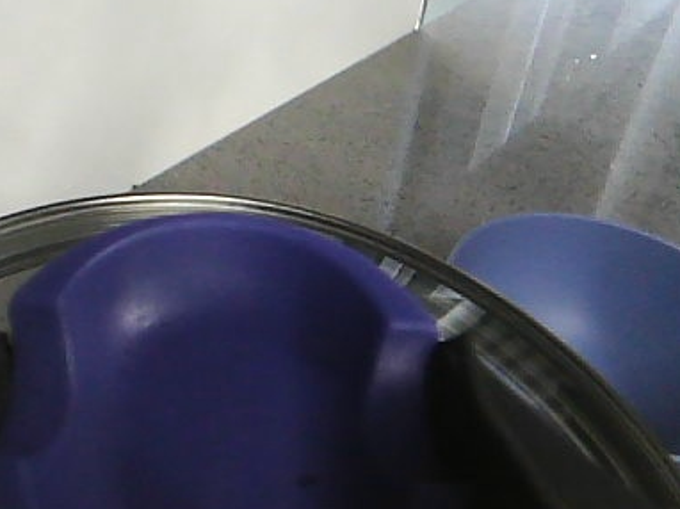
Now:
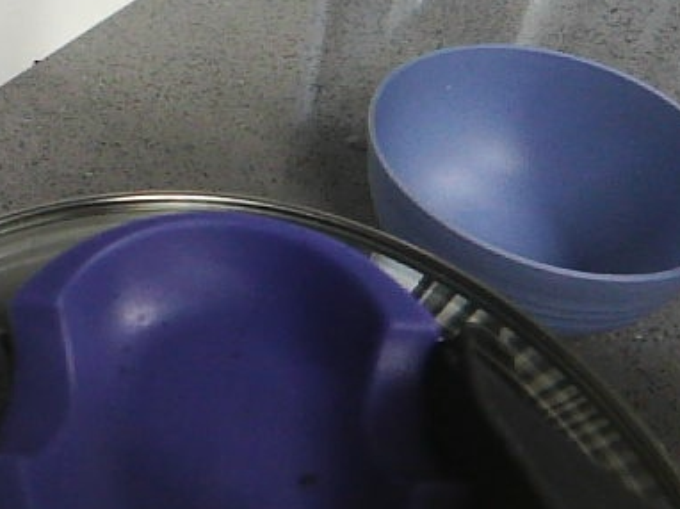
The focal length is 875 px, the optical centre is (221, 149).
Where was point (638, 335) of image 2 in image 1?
out of view
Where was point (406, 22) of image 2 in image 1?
[481, 175]
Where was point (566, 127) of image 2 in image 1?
[629, 295]
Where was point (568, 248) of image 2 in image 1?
hidden
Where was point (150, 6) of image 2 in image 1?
[241, 142]
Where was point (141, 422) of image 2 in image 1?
moved
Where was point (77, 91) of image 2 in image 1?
hidden
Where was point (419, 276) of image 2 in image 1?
hidden
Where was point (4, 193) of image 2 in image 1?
hidden
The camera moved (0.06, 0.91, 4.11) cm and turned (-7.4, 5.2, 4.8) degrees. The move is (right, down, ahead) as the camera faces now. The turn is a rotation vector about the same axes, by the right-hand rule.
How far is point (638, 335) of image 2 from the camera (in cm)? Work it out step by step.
Match in image 1: out of view, so can't triangulate
Depth by eye ~ 36.5 cm
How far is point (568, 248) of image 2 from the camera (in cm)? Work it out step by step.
Match in image 1: hidden, so can't triangulate
Depth by eye ~ 39.1 cm
